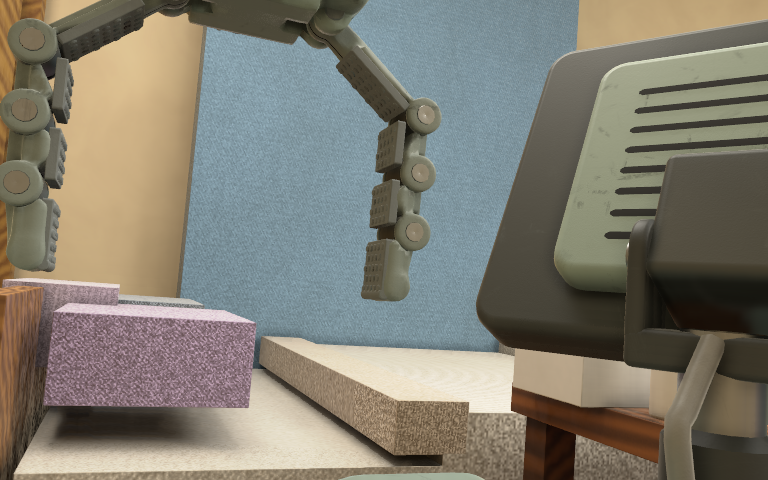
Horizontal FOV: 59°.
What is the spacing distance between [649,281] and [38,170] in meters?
0.213

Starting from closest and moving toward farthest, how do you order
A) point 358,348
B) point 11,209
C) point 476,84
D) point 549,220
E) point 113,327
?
point 11,209 < point 549,220 < point 113,327 < point 358,348 < point 476,84

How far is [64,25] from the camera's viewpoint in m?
0.231

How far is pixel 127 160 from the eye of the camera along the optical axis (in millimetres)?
2619

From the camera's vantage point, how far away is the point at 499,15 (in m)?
2.932

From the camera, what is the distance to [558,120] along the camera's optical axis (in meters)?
0.388

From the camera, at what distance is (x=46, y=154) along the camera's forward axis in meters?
0.226

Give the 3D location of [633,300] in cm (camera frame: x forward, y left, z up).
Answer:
(24.1, -8.8, -2.1)

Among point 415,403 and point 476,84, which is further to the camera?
point 476,84

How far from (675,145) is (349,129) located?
7.878 ft

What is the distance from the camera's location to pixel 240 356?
4.204 feet

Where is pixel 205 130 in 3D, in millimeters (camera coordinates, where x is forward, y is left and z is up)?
(2472, 645, 396)

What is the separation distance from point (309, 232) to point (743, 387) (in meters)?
2.408

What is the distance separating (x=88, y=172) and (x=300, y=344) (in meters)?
1.065

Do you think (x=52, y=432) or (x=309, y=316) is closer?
(x=52, y=432)

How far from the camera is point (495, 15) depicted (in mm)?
2925

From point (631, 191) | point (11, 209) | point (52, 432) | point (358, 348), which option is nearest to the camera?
point (11, 209)

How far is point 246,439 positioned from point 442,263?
60.32 inches

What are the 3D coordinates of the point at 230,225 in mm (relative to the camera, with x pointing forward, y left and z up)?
(2490, 559, 53)

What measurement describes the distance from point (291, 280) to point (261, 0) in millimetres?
2343

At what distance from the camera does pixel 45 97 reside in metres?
0.227

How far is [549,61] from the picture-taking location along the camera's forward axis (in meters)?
3.014

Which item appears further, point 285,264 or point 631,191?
point 285,264
